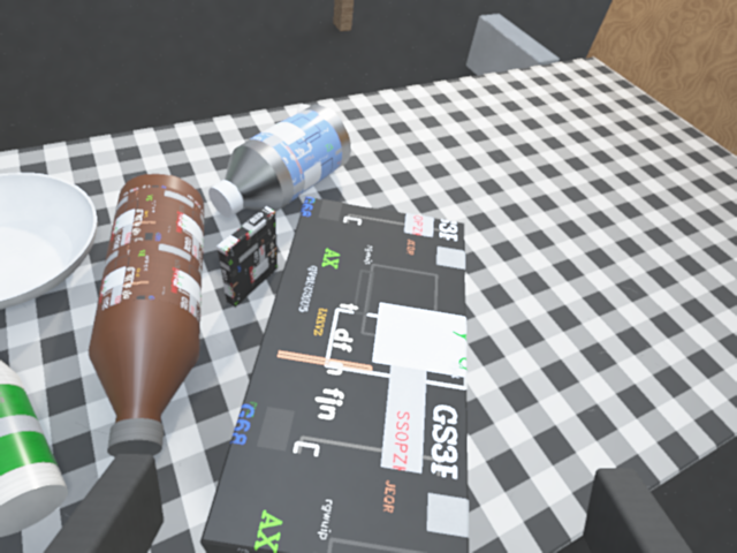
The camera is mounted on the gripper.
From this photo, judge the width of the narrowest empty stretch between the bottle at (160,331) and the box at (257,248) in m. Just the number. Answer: 0.015
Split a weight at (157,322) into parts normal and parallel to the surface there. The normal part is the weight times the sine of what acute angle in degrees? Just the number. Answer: 67
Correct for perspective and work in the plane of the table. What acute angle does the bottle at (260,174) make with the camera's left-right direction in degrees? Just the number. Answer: 53
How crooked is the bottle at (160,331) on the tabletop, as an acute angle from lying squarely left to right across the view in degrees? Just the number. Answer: 80
